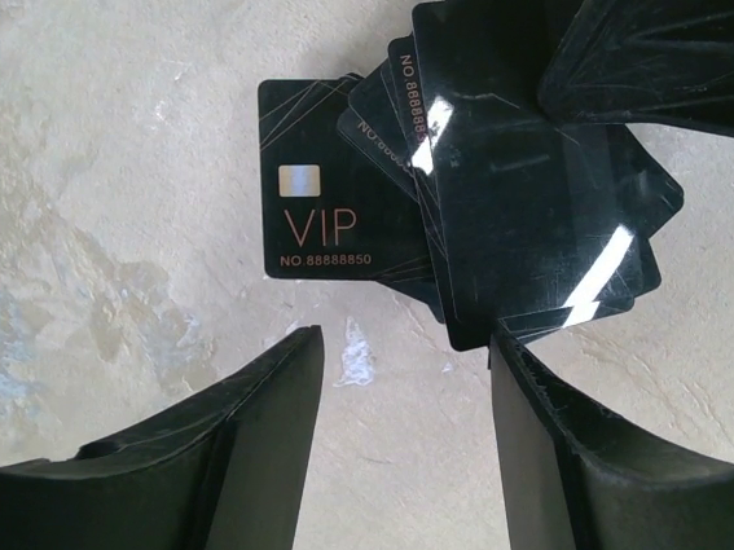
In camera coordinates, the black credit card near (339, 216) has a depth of 15.4 centimetres.
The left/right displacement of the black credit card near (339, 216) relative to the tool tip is 1.8 centimetres to the left.
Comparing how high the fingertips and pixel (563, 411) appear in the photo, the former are higher.
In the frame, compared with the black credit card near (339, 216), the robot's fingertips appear lower.
